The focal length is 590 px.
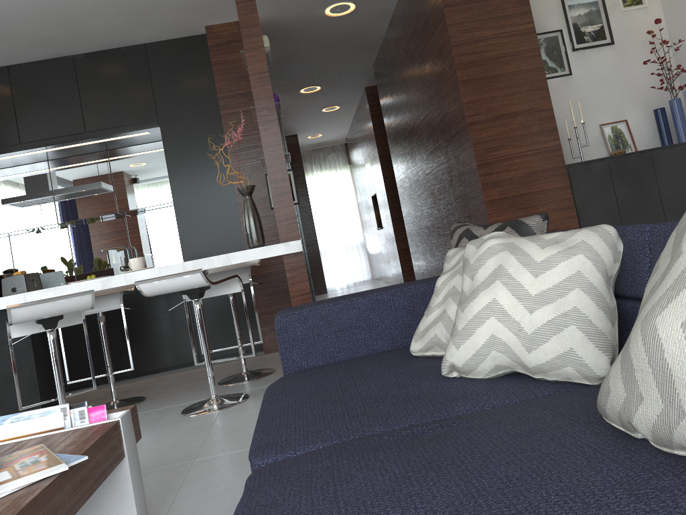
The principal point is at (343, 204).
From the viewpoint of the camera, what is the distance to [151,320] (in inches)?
177

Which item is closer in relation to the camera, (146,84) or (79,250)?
(146,84)

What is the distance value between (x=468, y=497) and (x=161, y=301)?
13.3 ft

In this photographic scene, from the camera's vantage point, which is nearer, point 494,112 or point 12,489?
point 12,489

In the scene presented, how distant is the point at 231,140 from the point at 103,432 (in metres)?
3.22

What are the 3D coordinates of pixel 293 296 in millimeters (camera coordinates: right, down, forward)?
(-258, 481, 3095)

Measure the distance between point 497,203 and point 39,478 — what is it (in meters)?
2.93

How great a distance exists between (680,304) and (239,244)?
4024 mm

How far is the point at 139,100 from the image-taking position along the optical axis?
4639 mm

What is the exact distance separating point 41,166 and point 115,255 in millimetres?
966

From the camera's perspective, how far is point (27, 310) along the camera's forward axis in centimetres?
270

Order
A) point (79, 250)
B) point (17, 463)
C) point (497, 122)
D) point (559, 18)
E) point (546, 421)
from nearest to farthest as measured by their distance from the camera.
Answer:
1. point (546, 421)
2. point (17, 463)
3. point (497, 122)
4. point (559, 18)
5. point (79, 250)

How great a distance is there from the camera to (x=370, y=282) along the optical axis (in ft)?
31.7

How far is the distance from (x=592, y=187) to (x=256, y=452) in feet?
10.1

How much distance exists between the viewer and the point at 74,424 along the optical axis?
5.41ft

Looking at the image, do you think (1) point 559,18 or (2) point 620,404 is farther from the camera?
(1) point 559,18

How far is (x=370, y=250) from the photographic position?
33.2 feet

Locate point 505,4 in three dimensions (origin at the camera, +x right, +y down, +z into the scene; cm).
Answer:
(102, -126, 371)

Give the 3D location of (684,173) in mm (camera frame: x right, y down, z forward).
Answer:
(2165, -198, 3747)

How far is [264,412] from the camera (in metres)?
1.55

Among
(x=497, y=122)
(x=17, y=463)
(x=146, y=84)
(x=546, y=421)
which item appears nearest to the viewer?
(x=546, y=421)

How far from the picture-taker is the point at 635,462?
800mm

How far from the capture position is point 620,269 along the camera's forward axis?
1373mm
